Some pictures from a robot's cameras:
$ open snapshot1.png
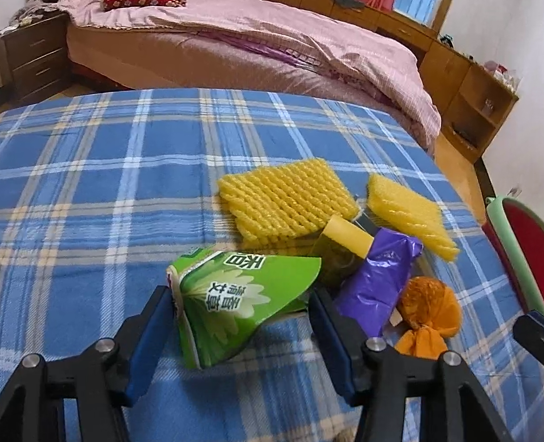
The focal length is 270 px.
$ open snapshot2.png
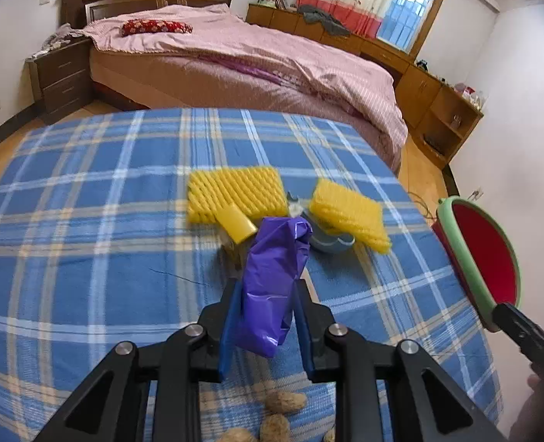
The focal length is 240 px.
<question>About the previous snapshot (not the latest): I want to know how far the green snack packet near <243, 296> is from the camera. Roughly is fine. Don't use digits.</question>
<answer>Ten centimetres</answer>
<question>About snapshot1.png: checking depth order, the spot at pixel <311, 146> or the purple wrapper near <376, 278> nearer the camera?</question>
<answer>The purple wrapper near <376, 278></answer>
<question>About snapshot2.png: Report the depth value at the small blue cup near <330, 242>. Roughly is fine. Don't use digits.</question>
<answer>Eighteen centimetres</answer>
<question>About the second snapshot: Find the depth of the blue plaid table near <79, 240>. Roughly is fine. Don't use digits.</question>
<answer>Fourteen centimetres</answer>
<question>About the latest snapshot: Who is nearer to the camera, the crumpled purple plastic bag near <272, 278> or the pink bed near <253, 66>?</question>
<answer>The crumpled purple plastic bag</answer>
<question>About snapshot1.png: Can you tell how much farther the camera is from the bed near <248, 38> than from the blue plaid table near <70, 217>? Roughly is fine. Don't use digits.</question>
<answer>Sixty-three centimetres</answer>
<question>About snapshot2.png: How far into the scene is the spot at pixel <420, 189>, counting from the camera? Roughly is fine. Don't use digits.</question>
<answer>One hundred fifty-four centimetres</answer>
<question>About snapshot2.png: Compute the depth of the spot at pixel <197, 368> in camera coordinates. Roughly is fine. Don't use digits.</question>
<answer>Six centimetres</answer>
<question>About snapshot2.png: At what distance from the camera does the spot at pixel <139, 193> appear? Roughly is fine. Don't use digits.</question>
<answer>Nineteen centimetres</answer>
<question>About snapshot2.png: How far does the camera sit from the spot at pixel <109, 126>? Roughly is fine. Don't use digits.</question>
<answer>Twenty-three centimetres</answer>
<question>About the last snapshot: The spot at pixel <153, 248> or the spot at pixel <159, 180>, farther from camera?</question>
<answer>The spot at pixel <159, 180></answer>
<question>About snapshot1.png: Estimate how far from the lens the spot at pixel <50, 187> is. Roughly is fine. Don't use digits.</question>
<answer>Fifteen centimetres</answer>
